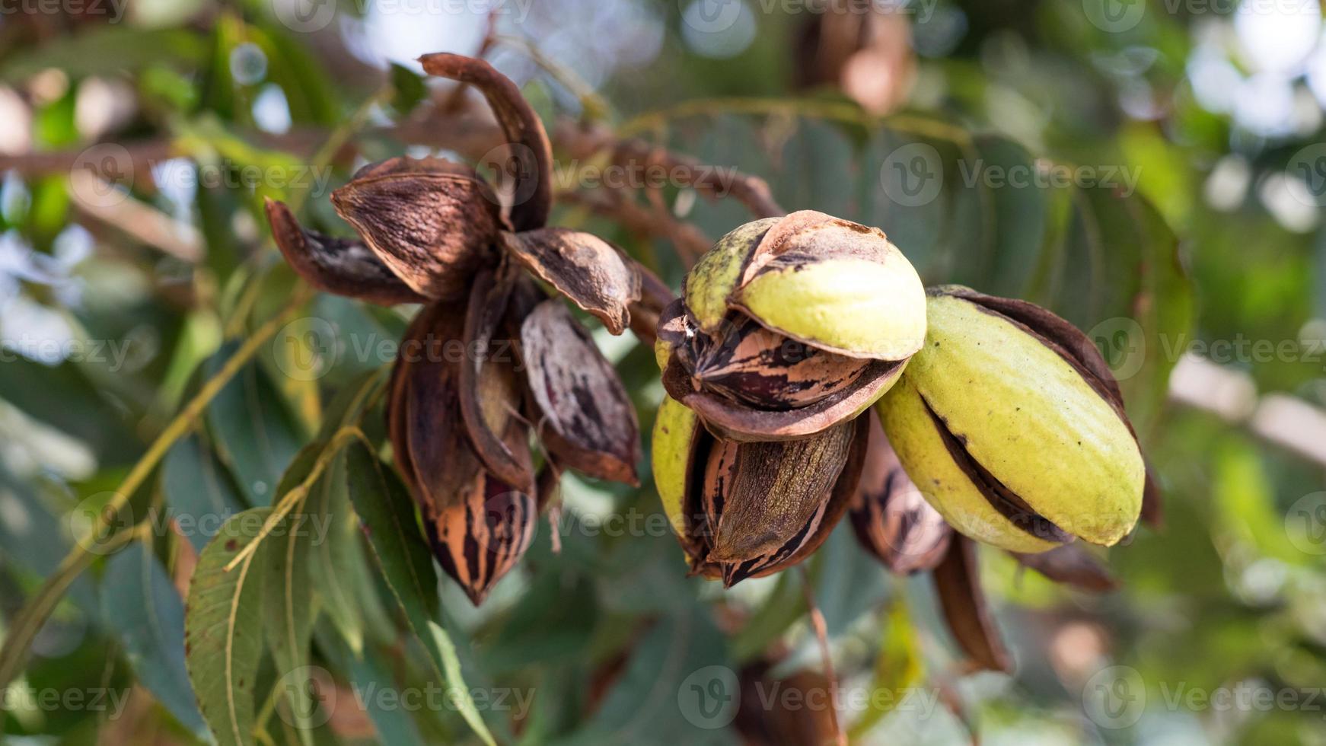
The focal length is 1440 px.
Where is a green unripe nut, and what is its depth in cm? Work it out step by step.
Pixel: (1015, 427)
Endpoints: (927, 300), (1115, 541)
Apparent span = √((1115 - 927)² + (541 - 300)²) = 306 px
Actual span ≈ 4.2 cm
Depth = focal length · actual span / apparent span = 1440 · 4.2 / 306 = 19.8 cm
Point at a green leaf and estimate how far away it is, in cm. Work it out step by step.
Pixel: (150, 629)
Endpoints: (122, 551), (198, 734)
Apparent span = √((198 - 122)² + (734 - 551)²) = 198 px
Actual span ≈ 3.7 cm
Depth = focal length · actual span / apparent span = 1440 · 3.7 / 198 = 26.9 cm
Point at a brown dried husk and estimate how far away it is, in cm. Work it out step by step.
Pixel: (796, 542)
Endpoints: (680, 542), (859, 479)
Apparent span = √((859 - 680)² + (542 - 479)²) = 190 px
Actual span ≈ 2.8 cm
Depth = focal length · actual span / apparent span = 1440 · 2.8 / 190 = 21.2 cm
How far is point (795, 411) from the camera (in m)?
0.19
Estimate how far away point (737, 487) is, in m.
0.20
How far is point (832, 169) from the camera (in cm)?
33.3
